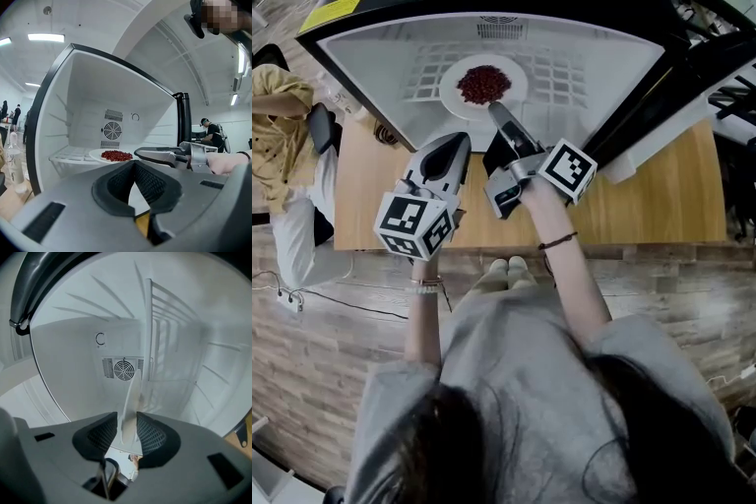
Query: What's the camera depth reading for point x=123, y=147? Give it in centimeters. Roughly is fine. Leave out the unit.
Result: 37
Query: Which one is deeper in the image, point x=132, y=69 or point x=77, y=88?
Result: point x=77, y=88
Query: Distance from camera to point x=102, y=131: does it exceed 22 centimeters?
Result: yes
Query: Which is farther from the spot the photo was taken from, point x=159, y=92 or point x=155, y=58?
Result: point x=155, y=58
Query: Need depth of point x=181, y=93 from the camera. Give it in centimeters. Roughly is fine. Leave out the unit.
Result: 24
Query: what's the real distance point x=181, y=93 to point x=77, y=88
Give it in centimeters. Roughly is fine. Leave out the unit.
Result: 39
